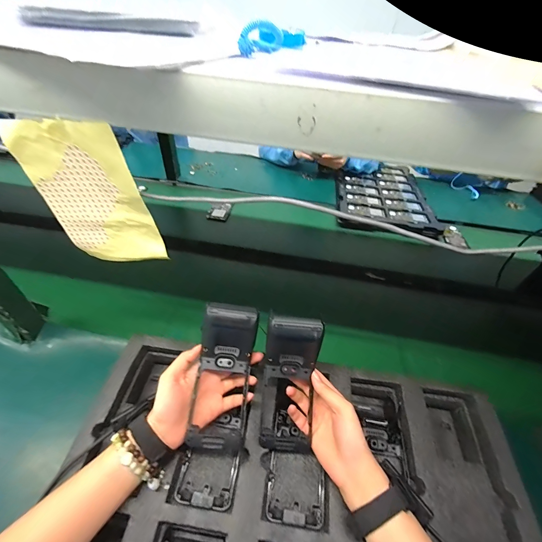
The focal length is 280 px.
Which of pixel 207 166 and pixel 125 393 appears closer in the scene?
pixel 125 393

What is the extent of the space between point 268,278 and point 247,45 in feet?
2.031

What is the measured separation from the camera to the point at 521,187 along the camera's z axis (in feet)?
3.968

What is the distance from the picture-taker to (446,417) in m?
0.473

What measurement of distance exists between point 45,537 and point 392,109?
1.620 feet

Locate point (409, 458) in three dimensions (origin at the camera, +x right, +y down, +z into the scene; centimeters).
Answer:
(19.2, 26.1, 38.3)

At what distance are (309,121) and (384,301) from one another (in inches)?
21.71

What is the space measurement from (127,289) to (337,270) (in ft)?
1.818

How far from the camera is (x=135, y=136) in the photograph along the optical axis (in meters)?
1.303

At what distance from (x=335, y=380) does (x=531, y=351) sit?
0.501m

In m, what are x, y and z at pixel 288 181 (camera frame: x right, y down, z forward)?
(0.073, -0.372, 1.142)

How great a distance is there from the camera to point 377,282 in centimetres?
71.8

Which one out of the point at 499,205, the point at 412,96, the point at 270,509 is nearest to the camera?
the point at 412,96

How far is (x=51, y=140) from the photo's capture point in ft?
0.914

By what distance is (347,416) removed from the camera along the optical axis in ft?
1.121

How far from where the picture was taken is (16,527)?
0.273m

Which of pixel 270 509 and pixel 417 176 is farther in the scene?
pixel 417 176

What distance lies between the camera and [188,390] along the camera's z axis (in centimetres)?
36.5

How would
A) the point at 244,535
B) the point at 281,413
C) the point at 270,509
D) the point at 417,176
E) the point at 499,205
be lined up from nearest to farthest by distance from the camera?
the point at 244,535 < the point at 270,509 < the point at 281,413 < the point at 499,205 < the point at 417,176

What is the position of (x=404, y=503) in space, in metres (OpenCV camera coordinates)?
(0.147, 0.256, 0.303)

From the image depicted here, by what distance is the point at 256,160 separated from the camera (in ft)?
3.993

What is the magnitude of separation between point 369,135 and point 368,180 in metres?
0.990

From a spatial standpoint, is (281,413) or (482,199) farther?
(482,199)
